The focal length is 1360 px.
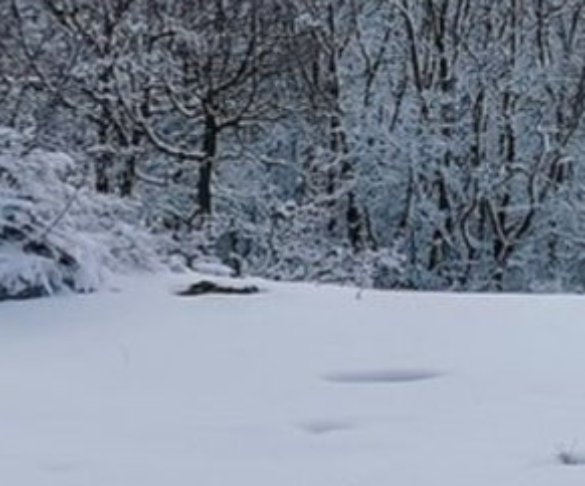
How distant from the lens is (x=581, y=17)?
85.3 ft

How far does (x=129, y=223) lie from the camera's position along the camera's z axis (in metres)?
11.8

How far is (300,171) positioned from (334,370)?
17279 mm

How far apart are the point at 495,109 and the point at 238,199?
561 cm

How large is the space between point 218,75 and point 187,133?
3.72ft

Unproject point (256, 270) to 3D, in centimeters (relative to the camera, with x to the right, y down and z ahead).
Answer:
(-54, 40, 2006)

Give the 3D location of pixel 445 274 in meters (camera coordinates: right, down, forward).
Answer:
(2.75, 0.56, 25.00)

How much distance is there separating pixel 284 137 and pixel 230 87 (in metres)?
3.16

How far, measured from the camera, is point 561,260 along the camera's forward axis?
84.0ft

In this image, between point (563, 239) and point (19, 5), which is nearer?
point (19, 5)

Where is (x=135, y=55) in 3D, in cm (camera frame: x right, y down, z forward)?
(-251, -301, 2166)

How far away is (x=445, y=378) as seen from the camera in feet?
23.5

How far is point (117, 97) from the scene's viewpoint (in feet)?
70.2

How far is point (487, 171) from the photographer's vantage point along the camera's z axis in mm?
24640

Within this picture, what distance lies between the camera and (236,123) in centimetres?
2210

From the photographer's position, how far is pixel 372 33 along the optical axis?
25.5 metres

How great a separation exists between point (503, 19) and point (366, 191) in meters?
4.15

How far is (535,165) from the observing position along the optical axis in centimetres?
2535

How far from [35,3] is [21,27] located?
69.5 inches
